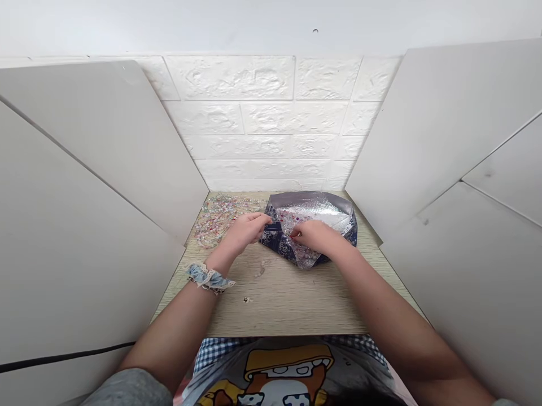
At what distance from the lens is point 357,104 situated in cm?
31.9

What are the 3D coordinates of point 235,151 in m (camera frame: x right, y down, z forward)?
(-0.079, -0.156, 0.412)

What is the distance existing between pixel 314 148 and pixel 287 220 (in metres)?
0.228

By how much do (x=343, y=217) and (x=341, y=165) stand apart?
0.172 meters

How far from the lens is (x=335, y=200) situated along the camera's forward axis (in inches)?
16.55

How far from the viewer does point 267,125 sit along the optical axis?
1.176 feet

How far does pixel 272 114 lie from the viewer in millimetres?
341

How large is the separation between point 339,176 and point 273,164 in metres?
0.183

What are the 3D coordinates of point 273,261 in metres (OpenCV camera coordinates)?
(0.005, 0.148, 0.342)

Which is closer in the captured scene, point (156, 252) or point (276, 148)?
point (156, 252)

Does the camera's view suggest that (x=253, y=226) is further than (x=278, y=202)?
No

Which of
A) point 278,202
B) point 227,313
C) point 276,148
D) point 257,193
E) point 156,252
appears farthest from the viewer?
point 257,193

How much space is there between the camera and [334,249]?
0.271 m

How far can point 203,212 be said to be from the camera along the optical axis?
1.504 ft

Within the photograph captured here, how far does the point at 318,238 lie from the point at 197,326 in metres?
0.229

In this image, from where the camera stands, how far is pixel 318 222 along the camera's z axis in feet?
1.068

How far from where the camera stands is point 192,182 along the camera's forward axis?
431 mm

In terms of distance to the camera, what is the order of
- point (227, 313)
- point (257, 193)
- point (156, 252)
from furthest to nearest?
point (257, 193) > point (156, 252) > point (227, 313)

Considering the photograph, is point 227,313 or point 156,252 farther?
point 156,252

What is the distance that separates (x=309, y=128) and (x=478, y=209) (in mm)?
308

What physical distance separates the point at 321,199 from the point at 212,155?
0.951 ft

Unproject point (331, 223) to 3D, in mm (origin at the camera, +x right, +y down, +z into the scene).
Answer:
(144, 64, 417)

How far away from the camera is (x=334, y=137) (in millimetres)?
377
